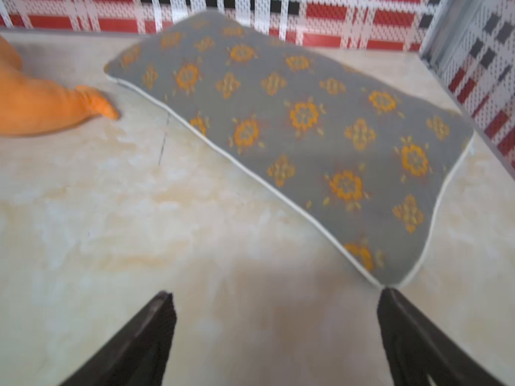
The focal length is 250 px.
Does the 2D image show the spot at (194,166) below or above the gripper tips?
The spot at (194,166) appears above the gripper tips in the 2D image.
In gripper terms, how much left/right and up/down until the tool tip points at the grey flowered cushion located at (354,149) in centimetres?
Move the gripper 5.9 centimeters to the right and 1.6 centimeters up.
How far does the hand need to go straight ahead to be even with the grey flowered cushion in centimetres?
Still 11.1 centimeters.
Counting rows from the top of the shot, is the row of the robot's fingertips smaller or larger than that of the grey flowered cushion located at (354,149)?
The row number is larger for the robot's fingertips.
